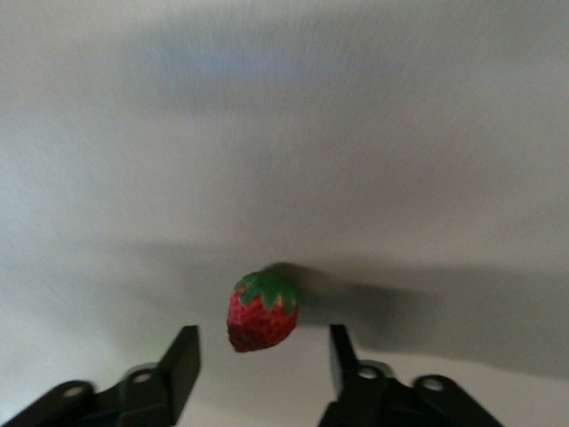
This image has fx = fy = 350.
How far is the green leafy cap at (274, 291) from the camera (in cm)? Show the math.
Physical span ≈ 2.7 cm
Edge pixels: (237, 283), (297, 297)
Span in pixels = √((297 - 237)² + (297 - 283)²) = 62 px
Distance = focal length · physical span / span in pixels = 350 · 2.7 / 62 = 15.2 cm
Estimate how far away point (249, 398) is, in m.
0.227
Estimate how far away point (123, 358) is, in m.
0.272
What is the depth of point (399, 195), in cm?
11.6
